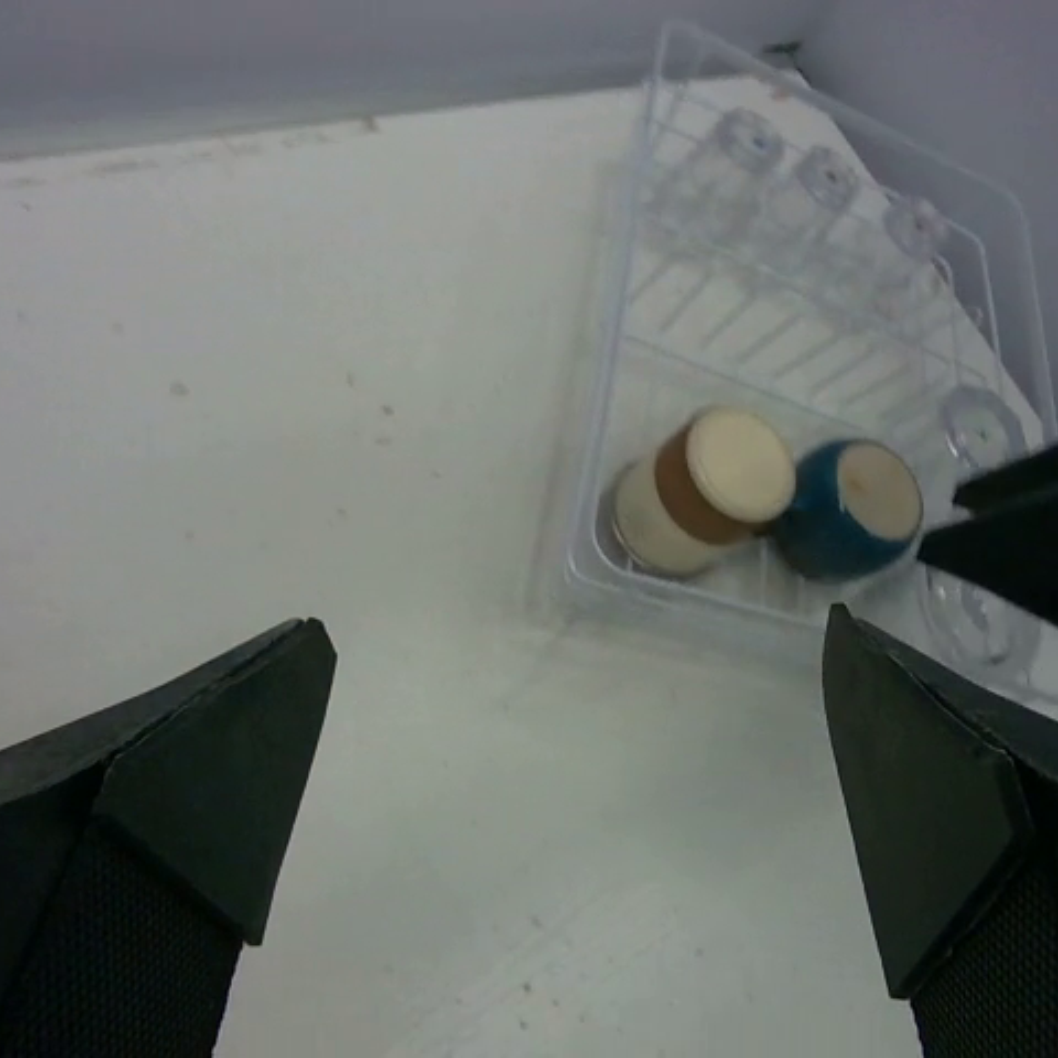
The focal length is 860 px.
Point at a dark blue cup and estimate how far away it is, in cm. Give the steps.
Position in the image: (851, 519)
Edges: (823, 581), (879, 447)
Size in the image = sqrt((879 - 823)**2 + (581 - 447)**2) = 145 px
Actual size ~ 8.8 cm
Distance = focal length * actual size / size in the image = 860 * 8.8 / 145 = 52.2 cm
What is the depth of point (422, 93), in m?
0.613
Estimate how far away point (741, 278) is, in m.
0.656
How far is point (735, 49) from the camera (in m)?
0.767
